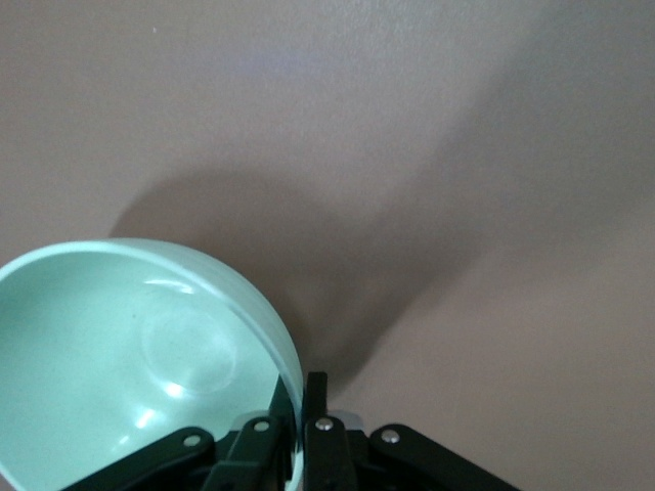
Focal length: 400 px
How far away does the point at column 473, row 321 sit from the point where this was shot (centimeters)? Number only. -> 18.6
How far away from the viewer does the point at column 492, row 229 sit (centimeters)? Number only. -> 17.5
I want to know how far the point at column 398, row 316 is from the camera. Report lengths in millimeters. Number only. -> 187
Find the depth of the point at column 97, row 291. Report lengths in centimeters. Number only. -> 16.3
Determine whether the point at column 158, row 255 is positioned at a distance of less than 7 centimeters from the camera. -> No
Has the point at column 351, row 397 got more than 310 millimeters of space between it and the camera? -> No
